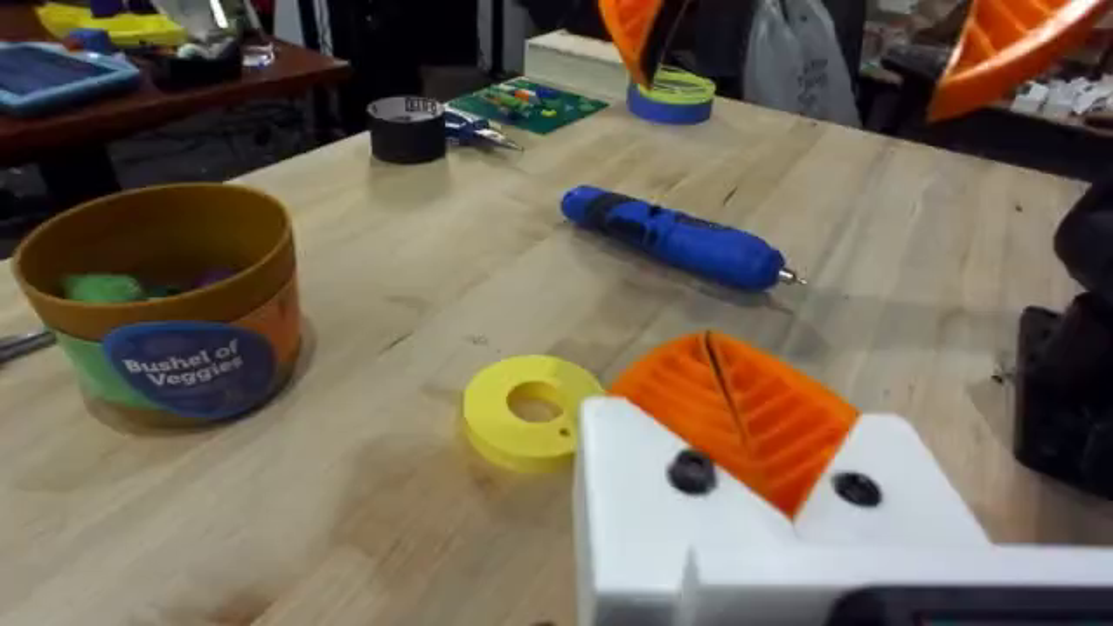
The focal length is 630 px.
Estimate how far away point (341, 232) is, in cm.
58.1
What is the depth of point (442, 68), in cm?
229.9
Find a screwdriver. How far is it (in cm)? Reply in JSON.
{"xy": [677, 235], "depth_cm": 53.2}
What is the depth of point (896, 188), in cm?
72.1
